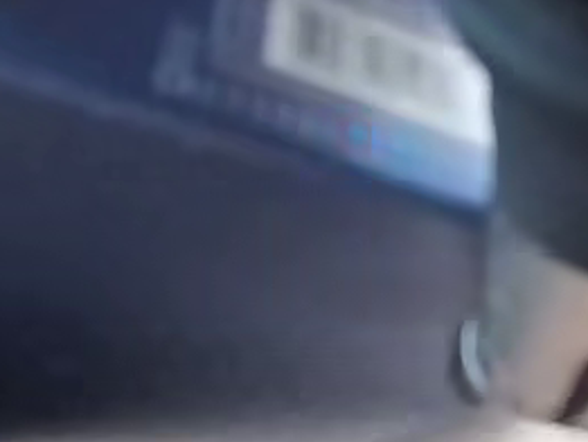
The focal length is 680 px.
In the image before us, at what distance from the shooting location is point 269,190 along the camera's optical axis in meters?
0.076

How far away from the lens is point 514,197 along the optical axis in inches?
2.82

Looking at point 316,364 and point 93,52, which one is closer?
point 93,52

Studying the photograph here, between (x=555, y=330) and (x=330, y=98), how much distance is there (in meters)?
0.041

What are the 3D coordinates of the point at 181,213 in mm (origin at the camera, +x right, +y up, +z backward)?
(-12, 1, -79)

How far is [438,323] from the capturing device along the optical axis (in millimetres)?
99

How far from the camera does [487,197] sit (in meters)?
0.079

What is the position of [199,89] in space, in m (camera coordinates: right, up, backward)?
(-0.010, 0.014, -0.071)

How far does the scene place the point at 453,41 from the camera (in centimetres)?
8.3

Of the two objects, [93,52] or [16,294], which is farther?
[16,294]

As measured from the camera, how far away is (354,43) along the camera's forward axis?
80 mm

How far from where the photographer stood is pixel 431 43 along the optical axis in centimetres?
8.4

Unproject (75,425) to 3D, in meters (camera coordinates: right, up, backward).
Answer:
(-0.036, -0.033, -0.123)

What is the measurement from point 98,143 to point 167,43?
12mm

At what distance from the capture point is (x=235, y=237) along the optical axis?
8.3cm

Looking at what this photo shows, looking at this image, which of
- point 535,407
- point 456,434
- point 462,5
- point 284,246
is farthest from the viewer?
point 456,434

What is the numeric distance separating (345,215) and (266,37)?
0.022 m

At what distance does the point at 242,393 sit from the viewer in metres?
0.116

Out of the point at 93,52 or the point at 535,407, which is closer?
the point at 93,52

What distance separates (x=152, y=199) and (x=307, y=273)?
2.3 cm

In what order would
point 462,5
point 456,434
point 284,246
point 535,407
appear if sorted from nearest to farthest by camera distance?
point 462,5 → point 284,246 → point 535,407 → point 456,434

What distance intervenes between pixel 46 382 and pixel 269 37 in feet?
0.213
